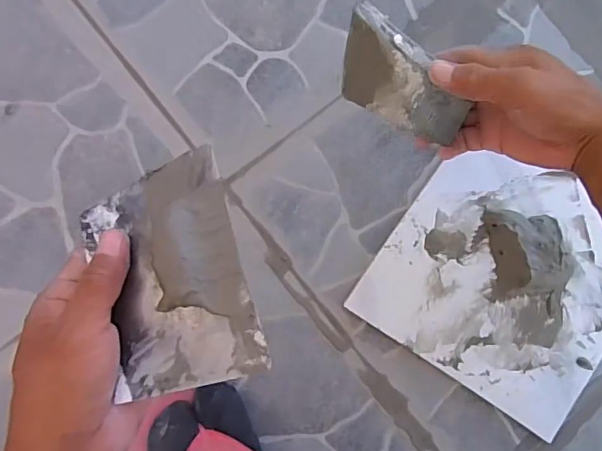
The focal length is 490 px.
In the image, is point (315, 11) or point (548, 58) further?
point (315, 11)

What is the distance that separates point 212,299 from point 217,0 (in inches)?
13.04

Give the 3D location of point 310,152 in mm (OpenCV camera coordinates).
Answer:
(12, -72, 492)

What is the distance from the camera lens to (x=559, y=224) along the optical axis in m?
0.47

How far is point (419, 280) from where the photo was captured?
0.47 meters

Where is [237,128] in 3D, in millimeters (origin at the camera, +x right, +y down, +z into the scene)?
(-59, -94, 496)

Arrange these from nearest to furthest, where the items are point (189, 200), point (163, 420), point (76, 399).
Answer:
point (76, 399) → point (189, 200) → point (163, 420)

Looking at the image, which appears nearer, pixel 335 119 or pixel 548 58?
pixel 548 58

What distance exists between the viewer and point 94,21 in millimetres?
501

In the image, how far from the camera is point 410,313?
476mm

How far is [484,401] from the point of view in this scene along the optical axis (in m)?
0.47

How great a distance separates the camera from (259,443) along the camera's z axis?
1.550 ft

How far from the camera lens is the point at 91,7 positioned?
0.50 m

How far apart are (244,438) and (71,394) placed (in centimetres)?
21.4

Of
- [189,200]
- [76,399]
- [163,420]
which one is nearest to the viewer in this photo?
[76,399]

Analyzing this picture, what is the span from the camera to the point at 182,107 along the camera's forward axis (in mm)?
495

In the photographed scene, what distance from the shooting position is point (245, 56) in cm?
49.6

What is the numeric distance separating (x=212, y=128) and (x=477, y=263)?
0.29 meters

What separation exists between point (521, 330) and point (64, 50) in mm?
515

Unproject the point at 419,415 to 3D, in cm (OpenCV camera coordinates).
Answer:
(11.8, 18.9, 48.0)

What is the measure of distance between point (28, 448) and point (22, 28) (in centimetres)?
39.1

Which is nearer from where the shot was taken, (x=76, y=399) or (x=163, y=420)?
(x=76, y=399)

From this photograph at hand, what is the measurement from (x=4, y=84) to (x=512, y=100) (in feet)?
1.49
